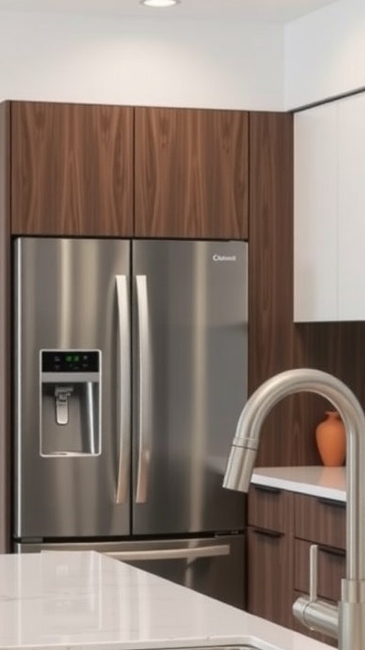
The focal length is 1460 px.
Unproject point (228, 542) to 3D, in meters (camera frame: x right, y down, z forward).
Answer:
(0.17, 0.83, 5.53)

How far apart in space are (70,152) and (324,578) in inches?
70.9

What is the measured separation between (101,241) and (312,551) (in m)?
3.40

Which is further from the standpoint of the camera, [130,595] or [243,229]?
[243,229]

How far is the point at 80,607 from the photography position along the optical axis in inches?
110

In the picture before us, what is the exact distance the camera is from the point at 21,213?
533cm

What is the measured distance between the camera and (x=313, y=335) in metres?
5.74

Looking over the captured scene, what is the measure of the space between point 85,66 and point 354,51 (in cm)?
105

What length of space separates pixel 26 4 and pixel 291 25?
1.09 meters

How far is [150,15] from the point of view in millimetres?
5736

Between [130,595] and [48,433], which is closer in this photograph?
[130,595]

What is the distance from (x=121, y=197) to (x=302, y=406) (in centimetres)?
110

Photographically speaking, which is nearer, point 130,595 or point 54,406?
point 130,595

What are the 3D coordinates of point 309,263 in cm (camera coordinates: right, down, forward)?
(49, -24, 564)

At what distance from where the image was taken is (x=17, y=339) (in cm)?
532

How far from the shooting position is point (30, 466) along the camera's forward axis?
5.28 meters

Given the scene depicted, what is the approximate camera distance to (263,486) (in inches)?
214

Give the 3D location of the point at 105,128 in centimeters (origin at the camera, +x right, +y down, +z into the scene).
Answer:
(-29, -73, 544)

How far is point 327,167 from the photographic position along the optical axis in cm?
552

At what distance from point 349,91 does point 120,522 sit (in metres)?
1.79

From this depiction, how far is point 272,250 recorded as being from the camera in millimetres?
5698
